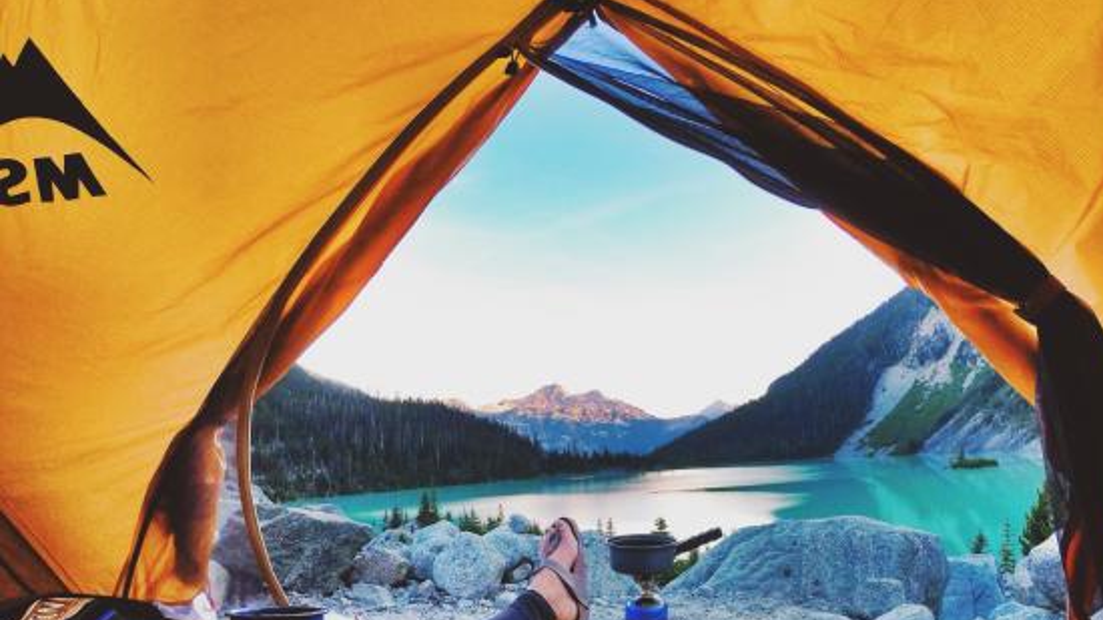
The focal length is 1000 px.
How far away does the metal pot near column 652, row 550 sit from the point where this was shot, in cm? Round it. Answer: 222
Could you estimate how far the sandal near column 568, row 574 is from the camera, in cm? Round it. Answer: 164
